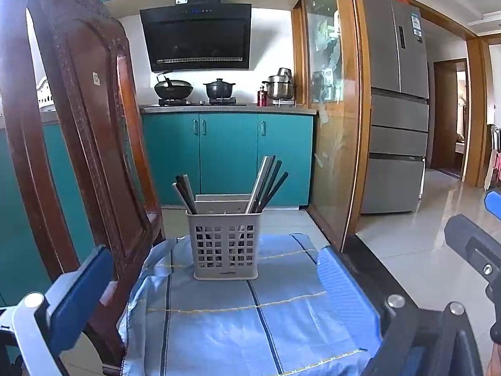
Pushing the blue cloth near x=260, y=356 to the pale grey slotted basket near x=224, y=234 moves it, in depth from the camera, farther
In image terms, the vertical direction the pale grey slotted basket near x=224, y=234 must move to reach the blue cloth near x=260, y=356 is down.
